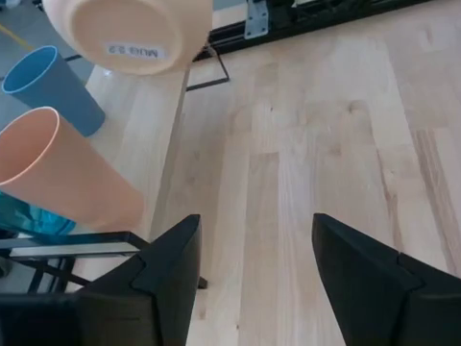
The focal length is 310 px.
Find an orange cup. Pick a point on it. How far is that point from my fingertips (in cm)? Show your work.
Where the fingertips would meet: at (258, 230), depth ~ 11.0 cm
Orange cup: at (42, 164), depth ~ 22.6 cm
Forward = object depth - fingertip depth = 22.6 - 11.0 = 11.6 cm
Right of the fingertips ~ -14.7 cm
Down from the fingertips ~ -2.7 cm
Total distance = sqrt(forward**2 + right**2 + down**2) = sqrt(11.6**2 + (-14.7)**2 + (-2.7)**2) = 18.9 cm
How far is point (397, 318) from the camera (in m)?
0.062
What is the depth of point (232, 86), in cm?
62.0
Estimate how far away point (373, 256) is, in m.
0.073
